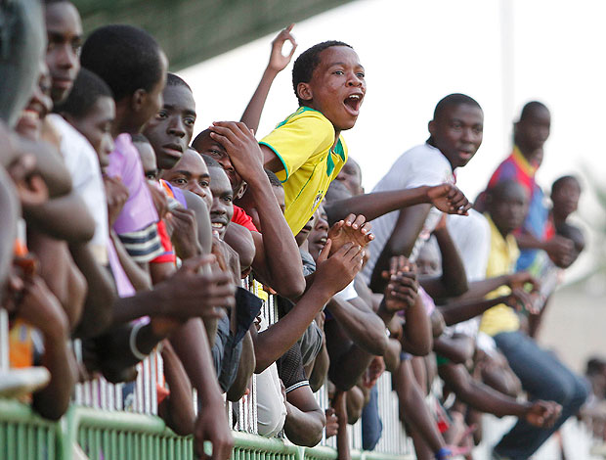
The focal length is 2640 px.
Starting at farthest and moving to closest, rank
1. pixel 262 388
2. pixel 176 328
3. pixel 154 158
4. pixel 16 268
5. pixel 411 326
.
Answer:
pixel 411 326
pixel 262 388
pixel 154 158
pixel 176 328
pixel 16 268

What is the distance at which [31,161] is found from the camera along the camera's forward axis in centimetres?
603

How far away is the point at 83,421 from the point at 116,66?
3.97 feet

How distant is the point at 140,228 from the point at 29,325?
5.51 ft

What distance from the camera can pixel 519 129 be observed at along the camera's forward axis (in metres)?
22.0

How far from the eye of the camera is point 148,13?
39.1 meters

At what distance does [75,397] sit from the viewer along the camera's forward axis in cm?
766

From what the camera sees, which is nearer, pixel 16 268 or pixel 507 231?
pixel 16 268

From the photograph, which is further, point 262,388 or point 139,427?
point 262,388

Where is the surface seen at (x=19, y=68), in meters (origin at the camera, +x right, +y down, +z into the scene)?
(-0.68, -0.39, 6.31)

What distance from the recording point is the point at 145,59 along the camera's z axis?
8203 millimetres

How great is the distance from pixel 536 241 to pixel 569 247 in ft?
1.27

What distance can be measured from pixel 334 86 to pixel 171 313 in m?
5.91

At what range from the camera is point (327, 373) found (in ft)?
45.8

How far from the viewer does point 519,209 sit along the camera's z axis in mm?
21484

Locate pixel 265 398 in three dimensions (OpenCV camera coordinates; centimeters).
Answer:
(-16, 72, 1127)

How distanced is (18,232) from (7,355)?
0.40 m

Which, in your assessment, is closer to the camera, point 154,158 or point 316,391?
point 154,158

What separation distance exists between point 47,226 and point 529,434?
54.6ft

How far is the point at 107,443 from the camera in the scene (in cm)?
809

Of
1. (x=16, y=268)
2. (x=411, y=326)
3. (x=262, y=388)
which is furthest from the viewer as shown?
(x=411, y=326)

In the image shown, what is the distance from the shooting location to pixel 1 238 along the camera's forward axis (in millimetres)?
5762

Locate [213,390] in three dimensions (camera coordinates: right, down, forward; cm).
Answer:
(-28, 49, 815)
